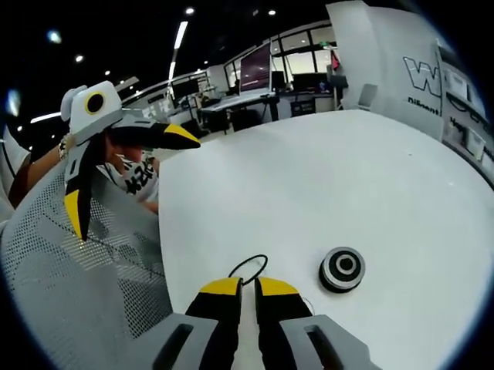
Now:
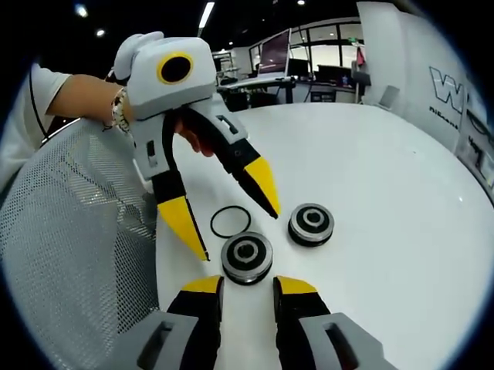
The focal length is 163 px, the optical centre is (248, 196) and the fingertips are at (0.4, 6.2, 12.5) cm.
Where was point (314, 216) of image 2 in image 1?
[346, 262]
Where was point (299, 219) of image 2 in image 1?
[332, 266]
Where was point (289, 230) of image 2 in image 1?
[320, 276]
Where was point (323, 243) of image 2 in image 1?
[355, 287]
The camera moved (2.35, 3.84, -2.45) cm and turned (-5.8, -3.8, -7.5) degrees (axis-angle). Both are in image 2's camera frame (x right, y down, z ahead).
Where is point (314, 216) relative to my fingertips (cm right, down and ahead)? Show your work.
Match in image 1: (346, 262)
Lens distortion: too large to triangulate
Depth by eye ≈ 14.1 cm
Right of the camera ≈ 6.0 cm
Down from the camera ≈ 1.9 cm
From the fingertips = (right, down, depth) - fingertips = (6.0, 1.9, 14.1) - (0.4, 6.2, 12.5) = (5.6, -4.3, 1.6) cm
Is that point where the fingertips would close? no
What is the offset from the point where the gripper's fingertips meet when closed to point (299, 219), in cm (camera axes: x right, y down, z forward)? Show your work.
Match in image 1: (332, 266)
Lens distortion: too large to triangulate
Depth by eye ≈ 14.1 cm
Right of the camera ≈ 4.6 cm
Down from the camera ≈ 2.1 cm
From the fingertips = (right, down, depth) - fingertips = (4.6, 2.1, 14.1) - (0.4, 6.2, 12.5) = (4.2, -4.1, 1.6) cm
Is that point where the fingertips would close? no
